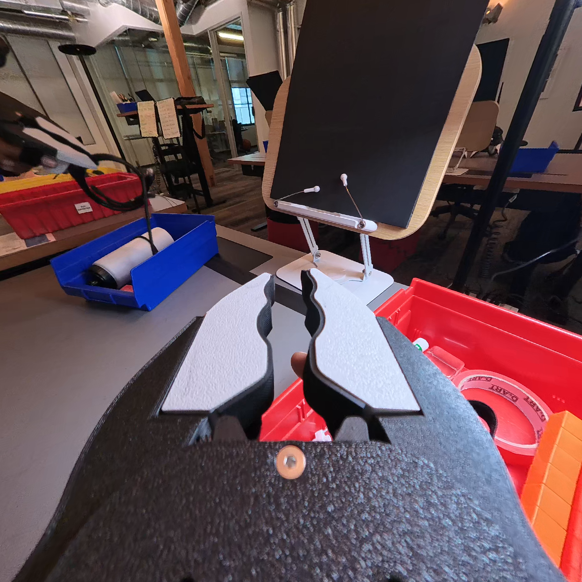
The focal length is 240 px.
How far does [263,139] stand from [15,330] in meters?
5.489

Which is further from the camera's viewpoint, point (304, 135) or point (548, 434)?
point (304, 135)

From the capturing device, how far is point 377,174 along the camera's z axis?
354 mm

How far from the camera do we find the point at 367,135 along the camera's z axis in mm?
359

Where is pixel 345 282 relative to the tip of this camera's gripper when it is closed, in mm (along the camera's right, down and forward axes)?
(117, -10, 374)

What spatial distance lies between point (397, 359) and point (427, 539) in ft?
0.140

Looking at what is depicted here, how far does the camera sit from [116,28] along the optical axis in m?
4.111

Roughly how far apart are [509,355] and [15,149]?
0.748 m

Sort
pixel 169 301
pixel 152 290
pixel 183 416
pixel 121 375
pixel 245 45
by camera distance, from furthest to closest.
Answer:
pixel 245 45 > pixel 169 301 > pixel 152 290 > pixel 121 375 > pixel 183 416

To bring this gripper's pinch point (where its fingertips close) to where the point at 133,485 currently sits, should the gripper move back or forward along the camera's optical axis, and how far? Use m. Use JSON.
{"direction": "back", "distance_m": 0.097}

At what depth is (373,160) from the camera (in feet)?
1.169

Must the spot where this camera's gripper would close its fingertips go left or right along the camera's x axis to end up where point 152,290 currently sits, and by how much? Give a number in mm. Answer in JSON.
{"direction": "left", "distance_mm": 275}

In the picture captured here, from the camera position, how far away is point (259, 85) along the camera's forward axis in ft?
5.716

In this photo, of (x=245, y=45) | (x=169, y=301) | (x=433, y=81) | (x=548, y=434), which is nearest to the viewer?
(x=548, y=434)

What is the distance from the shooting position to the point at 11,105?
1.201ft

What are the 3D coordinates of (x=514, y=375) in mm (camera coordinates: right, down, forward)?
(272, 103, 298)

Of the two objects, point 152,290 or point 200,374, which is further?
point 152,290

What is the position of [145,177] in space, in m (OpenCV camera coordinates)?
(-0.265, -0.205, 0.443)

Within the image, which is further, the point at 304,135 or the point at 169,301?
the point at 169,301

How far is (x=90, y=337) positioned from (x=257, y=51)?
18.541ft

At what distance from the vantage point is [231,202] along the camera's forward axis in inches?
146.85

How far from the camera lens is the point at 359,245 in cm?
221.6

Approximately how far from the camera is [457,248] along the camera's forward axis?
2.062 metres

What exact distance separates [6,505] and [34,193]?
1.031 meters

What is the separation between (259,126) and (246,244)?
5.199 meters

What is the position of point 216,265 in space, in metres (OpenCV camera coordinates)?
(-0.193, -0.065, 0.632)

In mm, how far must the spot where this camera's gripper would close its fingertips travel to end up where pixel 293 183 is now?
371
